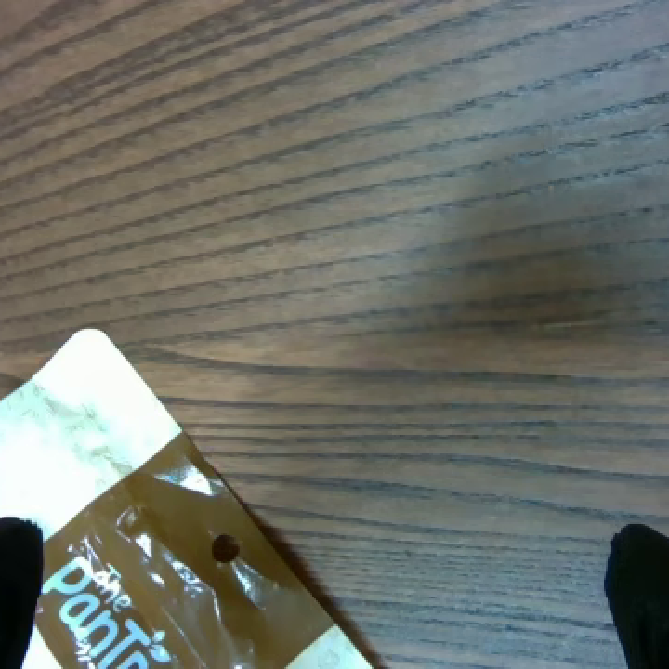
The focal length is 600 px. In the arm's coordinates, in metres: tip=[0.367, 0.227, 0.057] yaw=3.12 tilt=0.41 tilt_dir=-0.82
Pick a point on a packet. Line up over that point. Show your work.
Packet: pixel (173, 591)
Going straight down, the gripper lands at: (400, 434)
Gap right in the image ≈ -0.060 m
Gap up in the image ≈ -0.048 m
Image right, in the arm's axes = (cos(yaw), sin(yaw)) = (cos(3.12), sin(3.12)) = (-1.000, 0.022)
Image up, in the arm's axes = (-sin(yaw), cos(yaw)) = (-0.022, -1.000)
Move = gap right × image right + gap up × image up = -0.060 × (-1.000, 0.022) + (-0.048) × (-0.022, -1.000) = (0.061, 0.047) m
Target = tip + move = (0.367, 0.227) + (0.061, 0.047) = (0.428, 0.274) m
Length of the move = √(0.061² + 0.047²) = 0.077 m
Lined up to begin with (within 0.02 m)? 0.077 ≥ 0.02, so no
